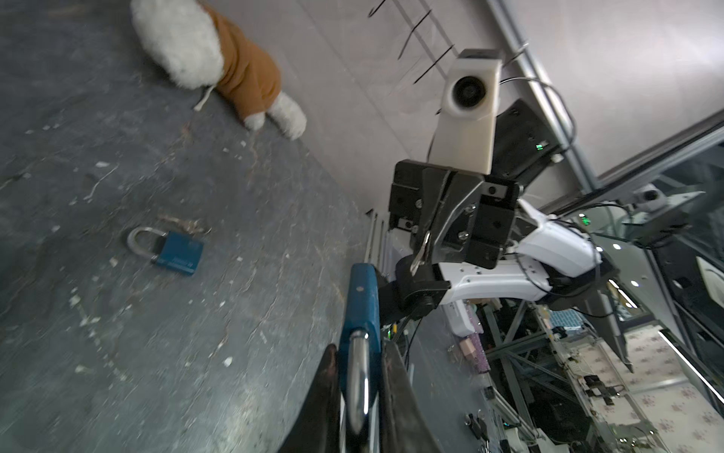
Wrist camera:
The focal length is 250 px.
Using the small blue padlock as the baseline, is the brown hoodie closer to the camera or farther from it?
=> farther
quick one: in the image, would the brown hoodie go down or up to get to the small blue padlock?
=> down
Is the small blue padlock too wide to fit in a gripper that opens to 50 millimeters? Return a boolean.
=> false
